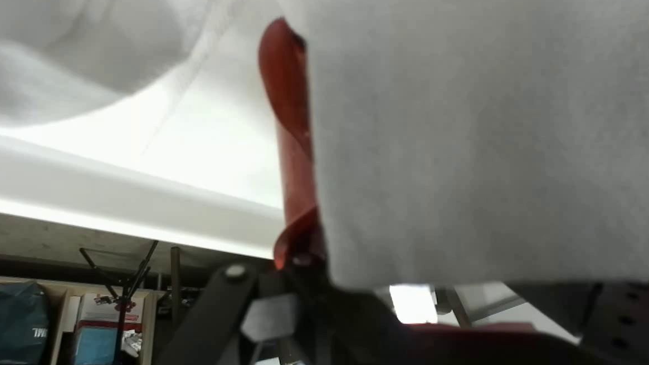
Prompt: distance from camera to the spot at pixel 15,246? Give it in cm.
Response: around 174.9 centimeters

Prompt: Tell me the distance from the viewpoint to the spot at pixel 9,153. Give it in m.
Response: around 0.197 meters

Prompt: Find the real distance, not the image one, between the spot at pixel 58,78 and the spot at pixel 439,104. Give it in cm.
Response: around 8.1 centimeters

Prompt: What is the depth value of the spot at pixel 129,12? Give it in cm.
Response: around 9.7 centimeters

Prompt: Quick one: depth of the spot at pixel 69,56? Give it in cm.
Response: around 9.4 centimeters

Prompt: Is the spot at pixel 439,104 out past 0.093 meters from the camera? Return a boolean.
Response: false

